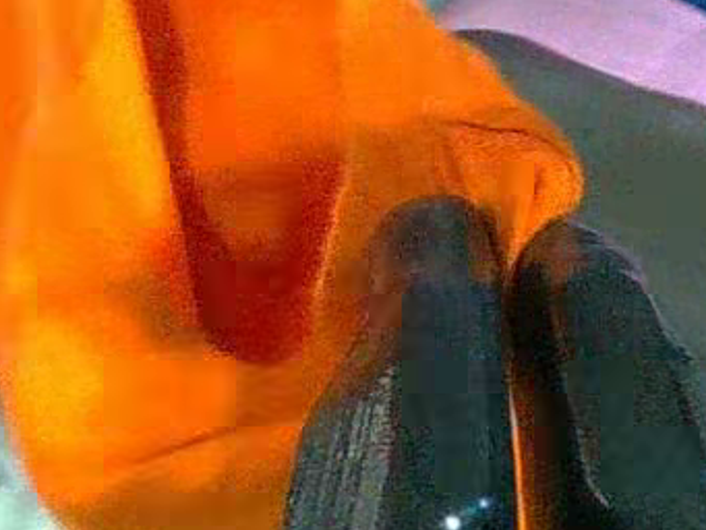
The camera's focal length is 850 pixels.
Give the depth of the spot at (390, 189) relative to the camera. 10.7 centimetres
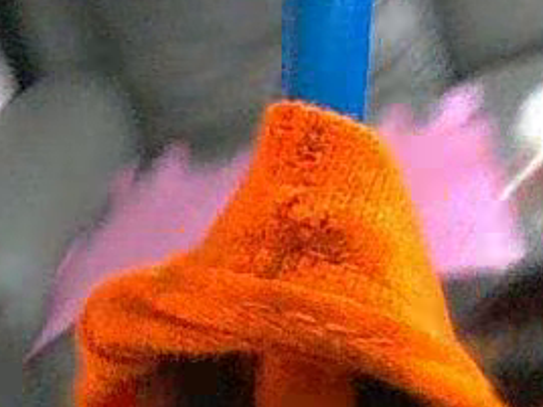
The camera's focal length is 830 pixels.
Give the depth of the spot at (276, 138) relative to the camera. 8.0 centimetres
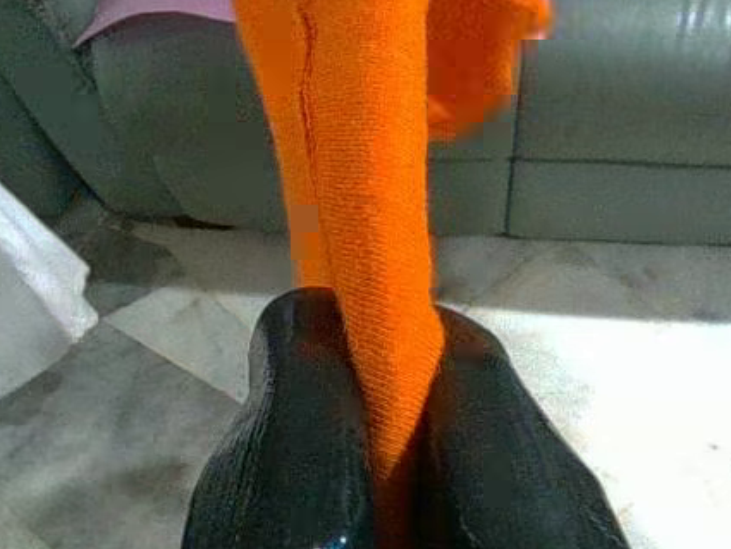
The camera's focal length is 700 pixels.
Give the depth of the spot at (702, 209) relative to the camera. 96.5 centimetres
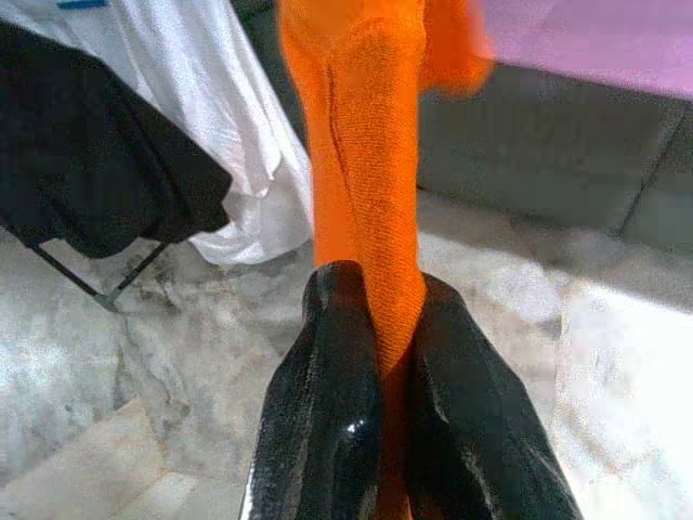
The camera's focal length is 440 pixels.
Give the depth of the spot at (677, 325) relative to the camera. 84.5 centimetres
